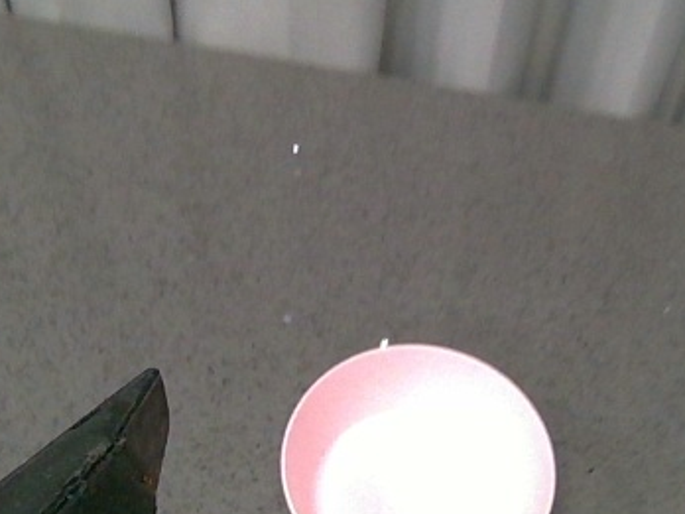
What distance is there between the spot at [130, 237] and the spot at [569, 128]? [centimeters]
~34.3 cm
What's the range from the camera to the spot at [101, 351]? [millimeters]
~446 mm
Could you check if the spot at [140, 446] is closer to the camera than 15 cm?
yes
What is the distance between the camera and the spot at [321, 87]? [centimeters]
~63.4 cm
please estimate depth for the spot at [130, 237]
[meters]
~0.508 m
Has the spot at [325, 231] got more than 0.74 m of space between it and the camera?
no
